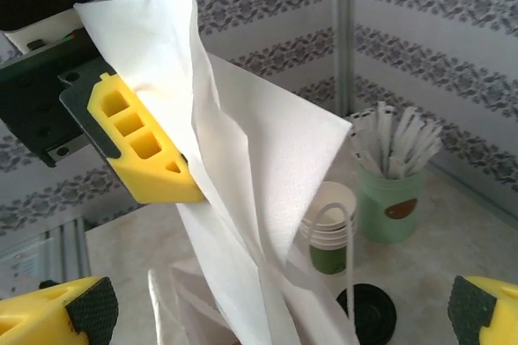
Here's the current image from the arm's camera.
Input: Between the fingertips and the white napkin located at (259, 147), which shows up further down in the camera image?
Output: The fingertips
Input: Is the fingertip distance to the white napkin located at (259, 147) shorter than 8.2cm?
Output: Yes
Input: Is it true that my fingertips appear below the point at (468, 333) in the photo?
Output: No
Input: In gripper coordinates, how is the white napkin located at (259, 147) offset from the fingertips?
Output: 0.8cm to the left, 2.4cm up and 4.5cm forward
